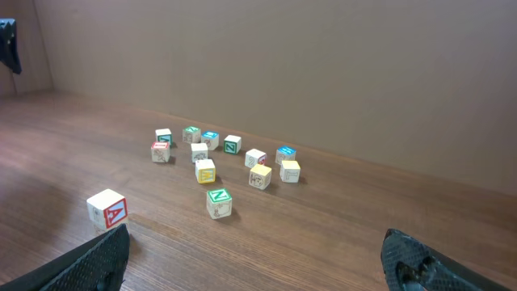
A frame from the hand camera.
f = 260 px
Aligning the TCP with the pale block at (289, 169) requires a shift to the right.
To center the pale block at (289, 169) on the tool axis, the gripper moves 2.3 in right and 6.6 in down.
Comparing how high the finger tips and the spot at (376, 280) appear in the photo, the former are higher.
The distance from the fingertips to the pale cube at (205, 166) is 14.5 in.
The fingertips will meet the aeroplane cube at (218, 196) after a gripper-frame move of 2.2 in left, 6.1 in down and 9.5 in forward.
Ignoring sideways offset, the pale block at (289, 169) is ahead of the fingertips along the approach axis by 13.6 in.
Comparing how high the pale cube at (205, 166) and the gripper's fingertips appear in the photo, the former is higher.
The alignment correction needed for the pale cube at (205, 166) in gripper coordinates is 3.5 in left and 6.0 in down.
